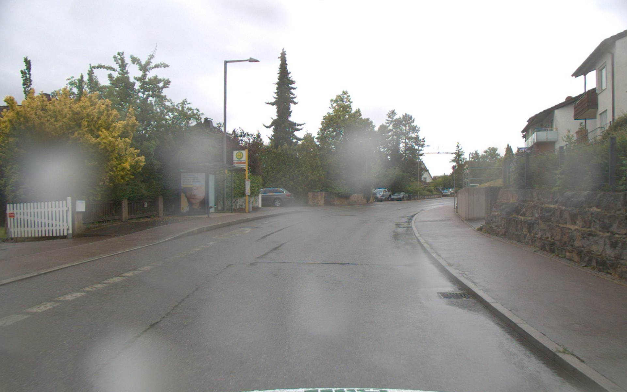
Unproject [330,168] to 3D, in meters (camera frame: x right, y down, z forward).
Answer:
(1.63, -2.54, 51.81)

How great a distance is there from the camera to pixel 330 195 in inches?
2012

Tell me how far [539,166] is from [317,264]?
7247 millimetres

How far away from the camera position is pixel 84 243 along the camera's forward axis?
13971mm

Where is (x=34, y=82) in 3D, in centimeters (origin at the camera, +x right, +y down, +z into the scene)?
(-934, -364, 1776)

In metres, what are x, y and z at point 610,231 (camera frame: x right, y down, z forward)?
(5.34, 0.61, 9.45)

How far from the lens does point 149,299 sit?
7.42 m

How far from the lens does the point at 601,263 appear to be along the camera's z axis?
9.41 metres

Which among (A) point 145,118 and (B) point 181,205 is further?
(B) point 181,205

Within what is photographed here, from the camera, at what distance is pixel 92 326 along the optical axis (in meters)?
5.89

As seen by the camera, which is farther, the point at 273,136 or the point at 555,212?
the point at 273,136

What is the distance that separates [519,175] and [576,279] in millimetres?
7620

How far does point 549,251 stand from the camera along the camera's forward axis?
38.5 ft

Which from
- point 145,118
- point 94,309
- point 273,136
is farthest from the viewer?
point 273,136

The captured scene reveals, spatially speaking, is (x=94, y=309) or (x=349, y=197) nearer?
(x=94, y=309)

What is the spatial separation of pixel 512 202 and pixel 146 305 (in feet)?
38.7

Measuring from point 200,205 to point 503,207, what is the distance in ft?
43.9

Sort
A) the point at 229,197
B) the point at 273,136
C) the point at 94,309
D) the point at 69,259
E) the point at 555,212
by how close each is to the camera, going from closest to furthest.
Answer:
1. the point at 94,309
2. the point at 69,259
3. the point at 555,212
4. the point at 229,197
5. the point at 273,136

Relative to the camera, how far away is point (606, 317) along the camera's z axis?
6209 millimetres

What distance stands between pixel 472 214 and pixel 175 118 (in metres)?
14.2

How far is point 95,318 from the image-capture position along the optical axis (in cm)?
633

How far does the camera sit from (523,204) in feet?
47.9

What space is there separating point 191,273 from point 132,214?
1178 cm
